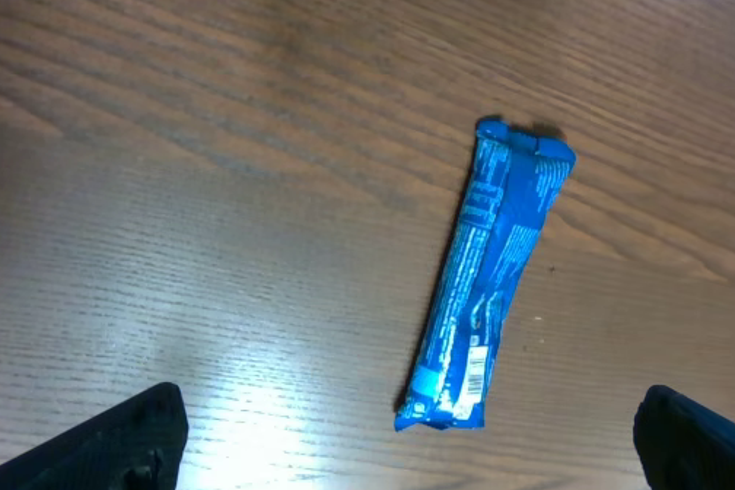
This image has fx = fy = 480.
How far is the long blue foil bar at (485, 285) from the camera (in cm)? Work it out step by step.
Real size ≈ 18.8 cm
Edges: (446, 428), (528, 134)
Size in the image = √((528 − 446)² + (428 − 134)²) = 305 px
Distance = focal length × real size ÷ size in the image = 480 × 18.8 ÷ 305 = 29.6 cm
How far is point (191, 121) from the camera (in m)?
0.24
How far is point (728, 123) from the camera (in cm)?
33.5
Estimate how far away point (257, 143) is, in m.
0.25
